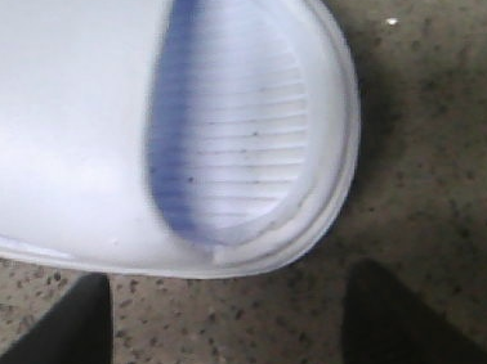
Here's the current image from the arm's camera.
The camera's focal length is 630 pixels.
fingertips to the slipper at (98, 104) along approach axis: 4.8 cm.
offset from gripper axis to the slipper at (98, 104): Left: 3.2 cm; up: 2.6 cm.
